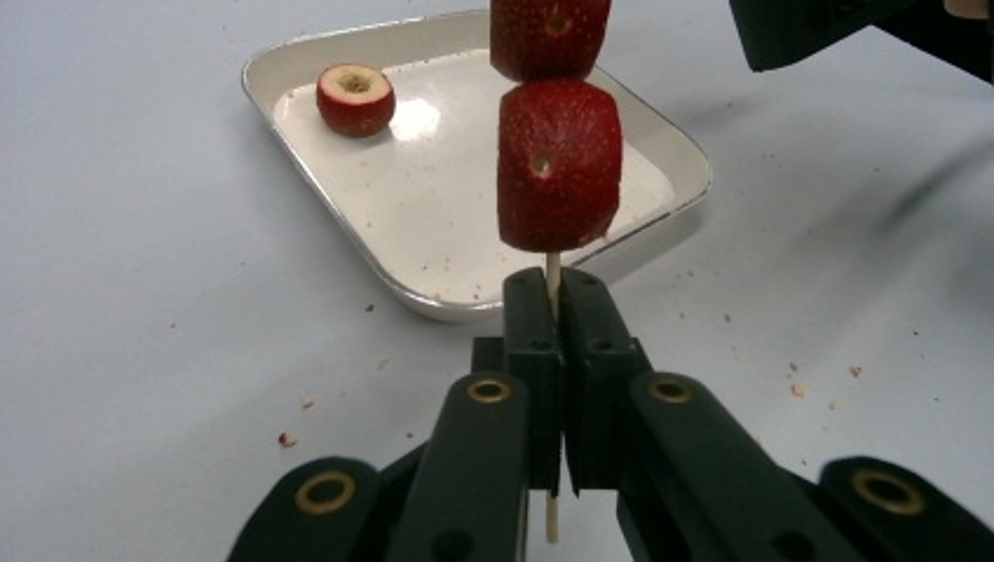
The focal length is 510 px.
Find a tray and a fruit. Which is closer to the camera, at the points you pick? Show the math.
Tray: at (402, 181), depth ≈ 19.1 cm
Fruit: at (561, 146), depth ≈ 7.9 cm
Comparison: 7.9 < 19.1
Closer: fruit
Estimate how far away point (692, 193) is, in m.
0.206
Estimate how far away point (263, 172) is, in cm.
18.5
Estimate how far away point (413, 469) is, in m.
0.067
